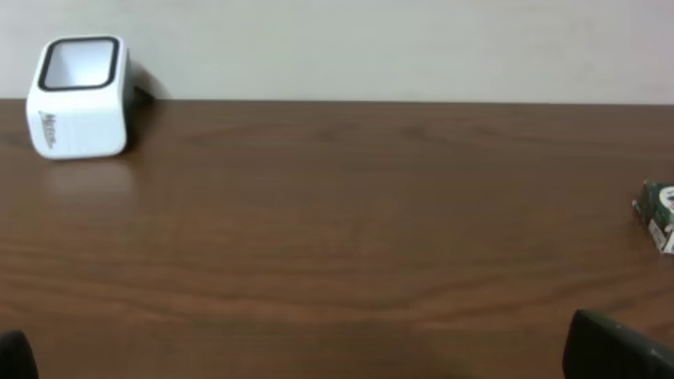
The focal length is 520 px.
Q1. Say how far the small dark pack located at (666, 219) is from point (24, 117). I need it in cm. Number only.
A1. 62.5

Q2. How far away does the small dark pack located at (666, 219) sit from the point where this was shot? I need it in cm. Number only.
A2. 40.3

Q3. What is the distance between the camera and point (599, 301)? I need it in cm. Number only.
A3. 35.3

